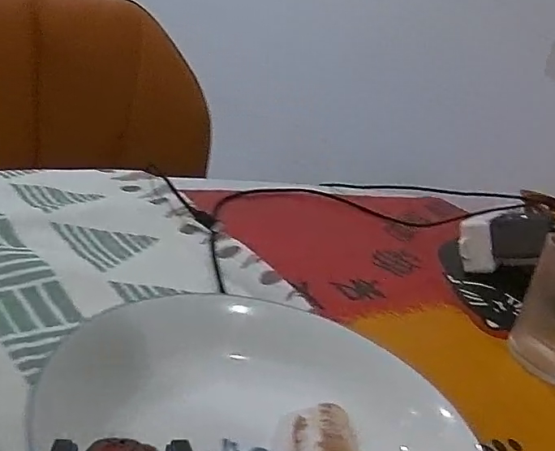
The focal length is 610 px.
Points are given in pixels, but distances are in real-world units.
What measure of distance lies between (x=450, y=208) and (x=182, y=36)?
86.7 centimetres

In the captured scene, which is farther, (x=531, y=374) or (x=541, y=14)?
(x=541, y=14)

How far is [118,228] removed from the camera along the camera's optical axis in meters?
0.443

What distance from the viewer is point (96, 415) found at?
23.4 cm

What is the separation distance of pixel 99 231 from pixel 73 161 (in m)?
0.407

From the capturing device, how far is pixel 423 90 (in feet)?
3.083

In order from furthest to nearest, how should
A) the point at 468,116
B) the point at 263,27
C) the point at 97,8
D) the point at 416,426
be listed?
the point at 263,27 → the point at 468,116 → the point at 97,8 → the point at 416,426

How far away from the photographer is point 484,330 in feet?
1.647

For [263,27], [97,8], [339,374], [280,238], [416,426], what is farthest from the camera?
[263,27]

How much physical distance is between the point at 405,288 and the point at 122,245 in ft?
0.823

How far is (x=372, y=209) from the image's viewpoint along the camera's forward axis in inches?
27.81

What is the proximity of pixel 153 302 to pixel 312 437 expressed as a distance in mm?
102

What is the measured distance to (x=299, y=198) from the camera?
2.164 ft

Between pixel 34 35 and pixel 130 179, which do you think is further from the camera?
pixel 34 35

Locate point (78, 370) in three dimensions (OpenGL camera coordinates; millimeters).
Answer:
(-83, -61, -239)

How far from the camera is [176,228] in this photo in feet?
1.546

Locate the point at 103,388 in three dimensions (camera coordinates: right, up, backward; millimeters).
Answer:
(-75, -70, -248)

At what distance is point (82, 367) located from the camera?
24.3 cm

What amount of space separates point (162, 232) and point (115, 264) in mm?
72

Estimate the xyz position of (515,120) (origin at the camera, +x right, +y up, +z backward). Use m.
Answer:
(0.350, 0.157, -0.821)

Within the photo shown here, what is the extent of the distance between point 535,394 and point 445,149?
0.552 meters

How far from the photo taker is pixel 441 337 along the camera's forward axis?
1.515 feet

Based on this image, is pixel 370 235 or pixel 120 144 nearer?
pixel 370 235
